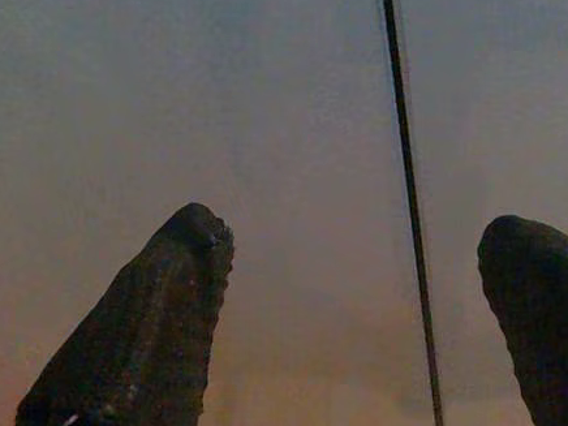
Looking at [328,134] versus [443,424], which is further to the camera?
[443,424]

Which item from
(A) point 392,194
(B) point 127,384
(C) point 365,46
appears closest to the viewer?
(B) point 127,384

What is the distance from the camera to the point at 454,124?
0.15 metres

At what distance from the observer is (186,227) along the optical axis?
0.310ft

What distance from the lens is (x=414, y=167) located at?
163 millimetres

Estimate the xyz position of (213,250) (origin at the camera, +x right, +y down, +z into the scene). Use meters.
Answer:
(-0.013, 0.007, 0.095)

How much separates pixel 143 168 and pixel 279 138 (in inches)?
1.78

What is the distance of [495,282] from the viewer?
9.7 cm

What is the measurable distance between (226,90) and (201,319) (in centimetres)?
8.0

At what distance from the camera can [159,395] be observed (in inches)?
2.70

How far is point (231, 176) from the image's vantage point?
0.558ft

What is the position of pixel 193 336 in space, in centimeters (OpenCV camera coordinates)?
(-1.4, 1.9, 8.3)

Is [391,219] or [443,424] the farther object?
[443,424]

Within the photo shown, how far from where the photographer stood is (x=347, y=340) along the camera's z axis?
0.23m

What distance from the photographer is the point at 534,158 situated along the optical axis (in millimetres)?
156

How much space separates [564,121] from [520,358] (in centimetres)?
9.0

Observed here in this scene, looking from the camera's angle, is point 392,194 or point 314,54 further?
point 392,194

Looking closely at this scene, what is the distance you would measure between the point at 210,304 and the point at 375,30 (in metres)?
0.08

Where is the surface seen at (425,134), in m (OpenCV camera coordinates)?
(0.042, -0.023, 0.154)

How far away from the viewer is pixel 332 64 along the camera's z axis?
14.1 cm

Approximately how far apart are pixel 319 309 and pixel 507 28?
0.13 m

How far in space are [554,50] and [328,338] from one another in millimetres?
145

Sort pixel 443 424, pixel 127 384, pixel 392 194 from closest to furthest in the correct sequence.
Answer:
pixel 127 384 < pixel 392 194 < pixel 443 424
